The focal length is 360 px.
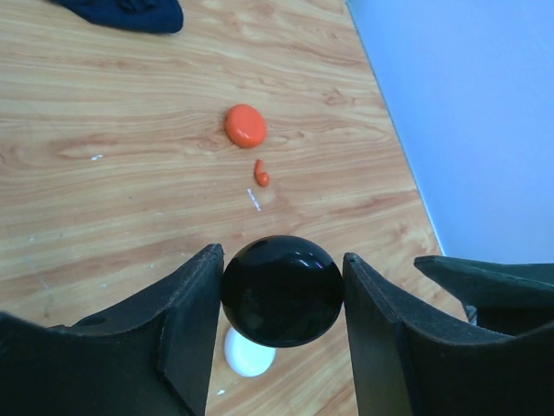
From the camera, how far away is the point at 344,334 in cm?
40.8

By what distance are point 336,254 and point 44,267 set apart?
307 millimetres

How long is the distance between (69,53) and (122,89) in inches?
1.88

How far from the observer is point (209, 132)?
37.4 cm

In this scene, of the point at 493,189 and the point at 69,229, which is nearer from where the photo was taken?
the point at 69,229

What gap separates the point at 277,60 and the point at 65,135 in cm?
30.2

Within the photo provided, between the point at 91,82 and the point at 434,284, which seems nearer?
the point at 91,82

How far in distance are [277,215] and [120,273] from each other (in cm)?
17.9

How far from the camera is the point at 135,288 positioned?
27.9cm

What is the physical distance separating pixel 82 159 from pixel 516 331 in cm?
32.4

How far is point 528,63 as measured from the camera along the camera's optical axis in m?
0.576

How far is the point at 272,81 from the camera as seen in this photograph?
0.469 metres

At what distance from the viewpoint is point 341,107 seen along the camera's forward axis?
558mm

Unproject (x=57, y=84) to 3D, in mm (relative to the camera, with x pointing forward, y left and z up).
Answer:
(290, 176, 100)

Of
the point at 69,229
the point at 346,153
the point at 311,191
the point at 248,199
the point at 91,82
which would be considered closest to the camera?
the point at 69,229

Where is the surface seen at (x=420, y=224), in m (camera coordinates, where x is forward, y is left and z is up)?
(0.610, -0.246, -0.028)

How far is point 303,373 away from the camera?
14.01 inches

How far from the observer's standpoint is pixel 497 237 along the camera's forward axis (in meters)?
0.648

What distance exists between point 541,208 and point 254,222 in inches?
20.38

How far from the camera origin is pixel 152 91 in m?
0.346

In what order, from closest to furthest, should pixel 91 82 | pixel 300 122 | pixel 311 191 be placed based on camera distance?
pixel 91 82 → pixel 311 191 → pixel 300 122

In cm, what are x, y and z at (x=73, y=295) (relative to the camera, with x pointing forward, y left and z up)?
(25.1, 14.3, -6.1)
